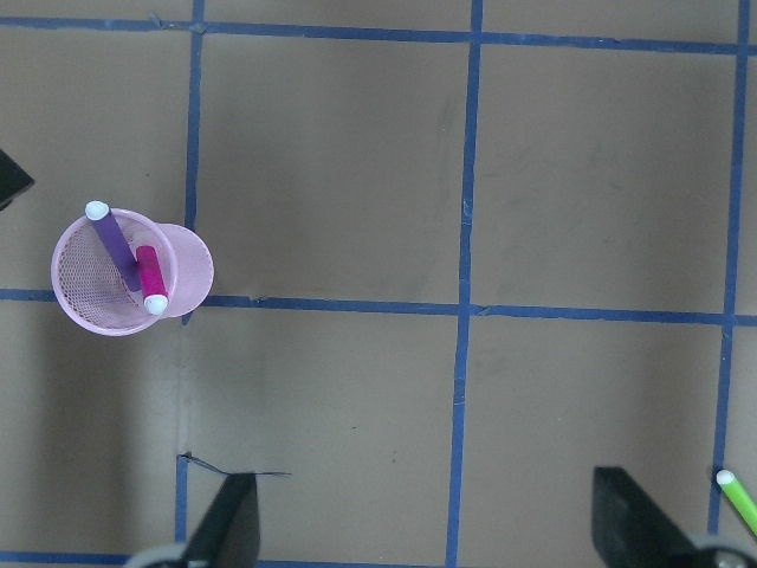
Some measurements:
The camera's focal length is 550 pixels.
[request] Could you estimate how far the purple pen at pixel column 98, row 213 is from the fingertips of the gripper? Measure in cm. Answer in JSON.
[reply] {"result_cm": 28.3}
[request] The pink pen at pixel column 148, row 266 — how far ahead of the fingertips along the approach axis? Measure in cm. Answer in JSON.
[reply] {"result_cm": 23.9}
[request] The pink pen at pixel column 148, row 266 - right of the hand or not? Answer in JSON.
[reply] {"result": false}
